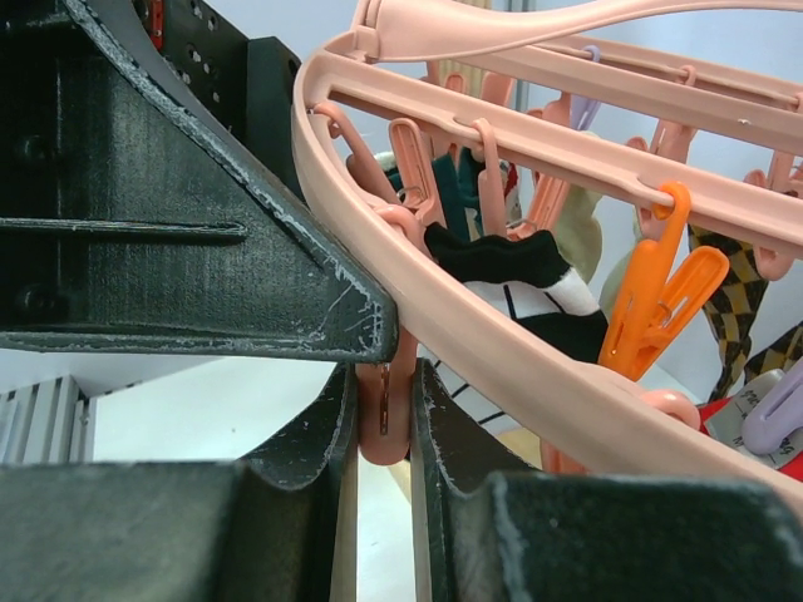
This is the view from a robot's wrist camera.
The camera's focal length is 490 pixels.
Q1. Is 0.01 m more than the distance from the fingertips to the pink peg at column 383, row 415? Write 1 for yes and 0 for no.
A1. 0

